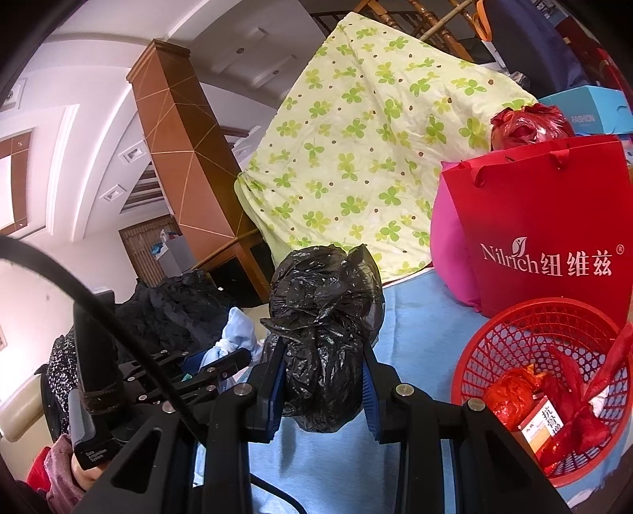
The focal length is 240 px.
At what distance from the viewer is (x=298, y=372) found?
102mm

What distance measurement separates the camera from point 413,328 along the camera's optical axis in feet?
1.85

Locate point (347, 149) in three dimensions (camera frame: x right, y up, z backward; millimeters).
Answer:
(130, 618, -1040)

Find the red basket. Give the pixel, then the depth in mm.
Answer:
[514, 344], 248 mm

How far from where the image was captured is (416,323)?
57.6 cm

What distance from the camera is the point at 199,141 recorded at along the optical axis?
112.8 cm

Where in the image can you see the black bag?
(325,336)

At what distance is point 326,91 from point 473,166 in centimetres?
99.1

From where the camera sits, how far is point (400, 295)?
76.8 centimetres

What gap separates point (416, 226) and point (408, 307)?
469mm

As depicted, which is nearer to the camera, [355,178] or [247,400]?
[247,400]

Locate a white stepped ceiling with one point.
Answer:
[99,118]

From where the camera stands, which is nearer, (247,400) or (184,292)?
(247,400)

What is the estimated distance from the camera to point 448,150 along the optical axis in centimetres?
62.5

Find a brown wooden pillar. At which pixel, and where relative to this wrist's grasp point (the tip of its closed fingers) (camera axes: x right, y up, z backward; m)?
(185,157), offset (-0.768, 0.723, -0.973)

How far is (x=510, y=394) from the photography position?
0.527 feet

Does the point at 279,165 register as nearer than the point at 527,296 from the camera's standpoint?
No

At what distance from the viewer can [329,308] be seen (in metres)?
0.12

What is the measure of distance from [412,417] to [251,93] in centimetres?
378.4

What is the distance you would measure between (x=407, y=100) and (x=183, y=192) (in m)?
1.24

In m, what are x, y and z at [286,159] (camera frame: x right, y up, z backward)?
(-0.180, 0.632, -1.168)
